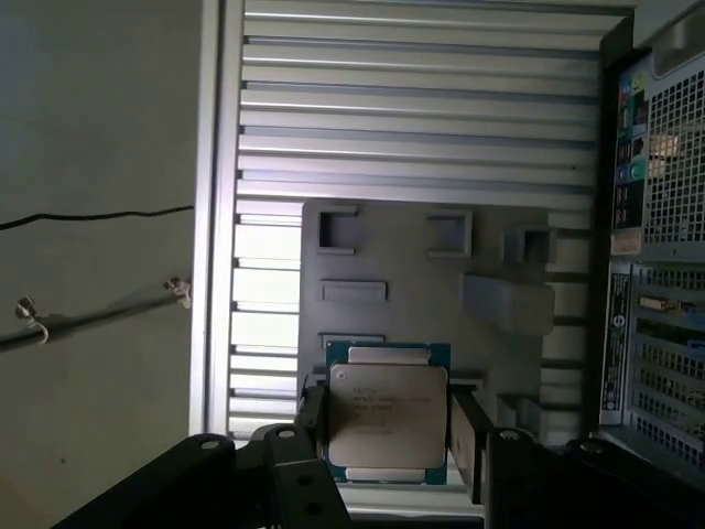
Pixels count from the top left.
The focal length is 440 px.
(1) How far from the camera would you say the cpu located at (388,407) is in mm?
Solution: Roughly 157 mm
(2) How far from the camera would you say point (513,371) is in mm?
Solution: Roughly 389 mm
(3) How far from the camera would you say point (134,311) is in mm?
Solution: Roughly 685 mm
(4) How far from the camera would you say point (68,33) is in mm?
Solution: Roughly 1222 mm
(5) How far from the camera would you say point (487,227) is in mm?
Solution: Roughly 384 mm
